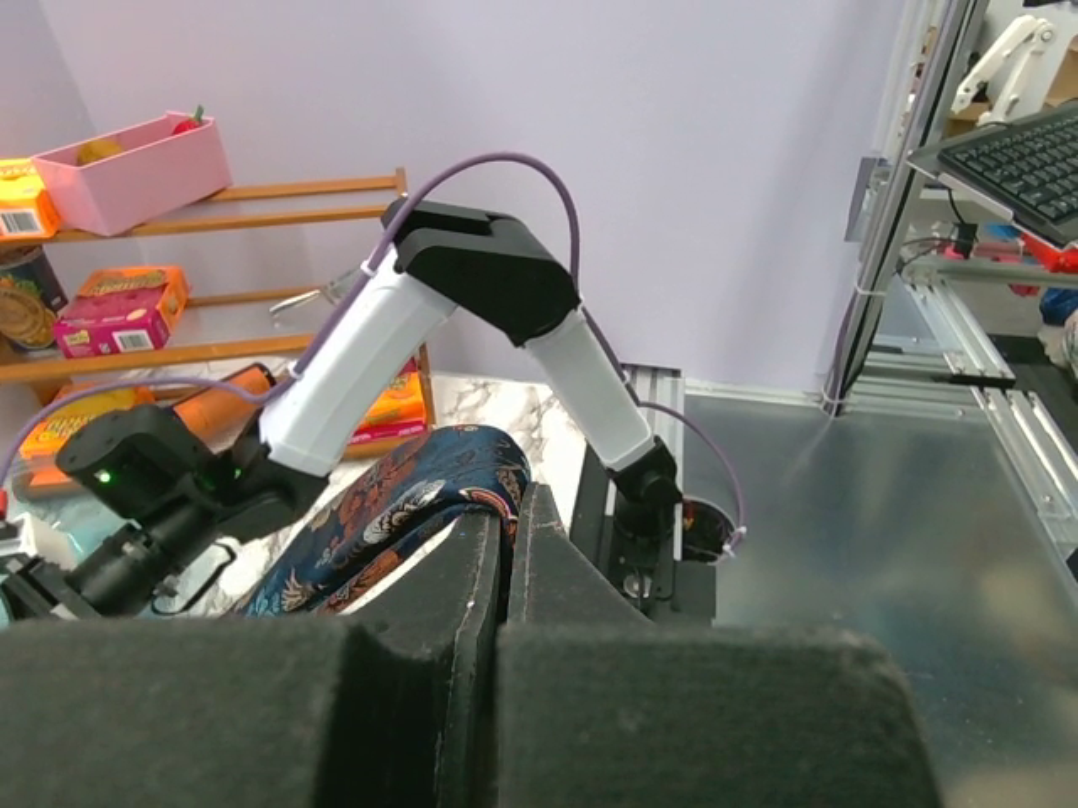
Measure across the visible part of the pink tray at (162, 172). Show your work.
Actual span ≈ 17.7 cm
Edges: (55, 202), (221, 148)
Span in the image = √((221 - 55)² + (202 - 148)²) = 175 px
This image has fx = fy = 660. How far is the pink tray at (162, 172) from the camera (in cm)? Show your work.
Distance from the camera = focal length × actual span / span in the image = 660 × 17.7 / 175 = 66.8 cm
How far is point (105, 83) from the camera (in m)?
0.845
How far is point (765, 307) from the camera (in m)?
0.906
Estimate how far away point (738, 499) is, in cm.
78.7
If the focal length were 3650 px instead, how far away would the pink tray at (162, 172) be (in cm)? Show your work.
Distance from the camera = focal length × actual span / span in the image = 3650 × 17.7 / 175 = 369.2 cm
